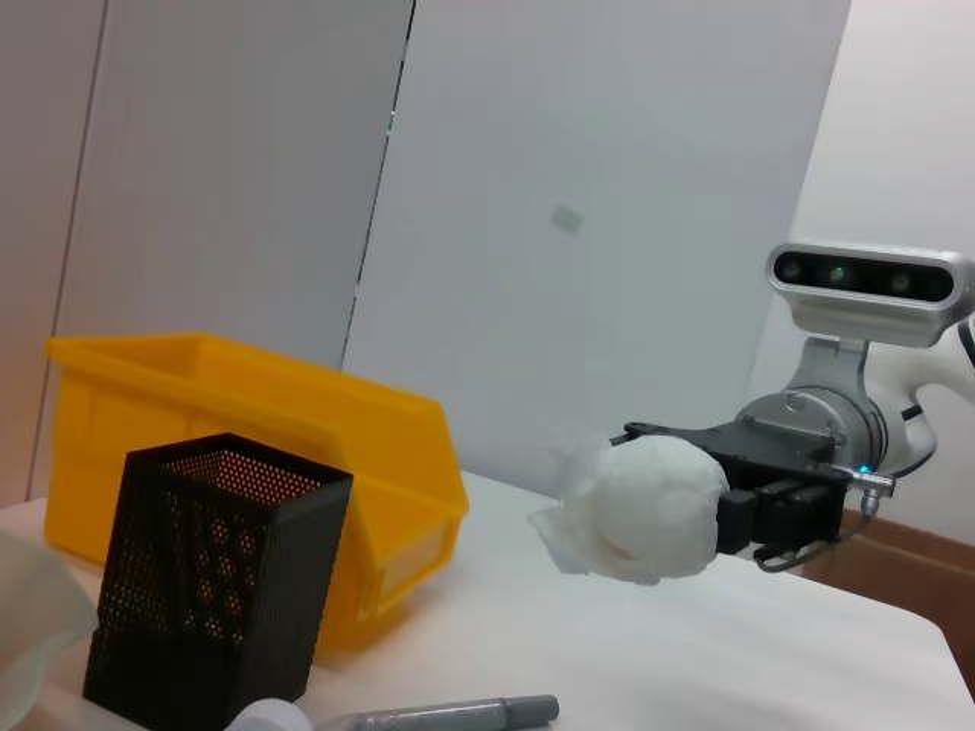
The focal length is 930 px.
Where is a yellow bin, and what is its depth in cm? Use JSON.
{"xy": [160, 389], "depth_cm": 49.5}
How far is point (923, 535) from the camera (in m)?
2.615
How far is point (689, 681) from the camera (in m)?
0.563
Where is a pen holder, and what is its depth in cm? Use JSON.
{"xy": [229, 521], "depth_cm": 36.9}
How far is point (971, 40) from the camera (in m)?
2.415
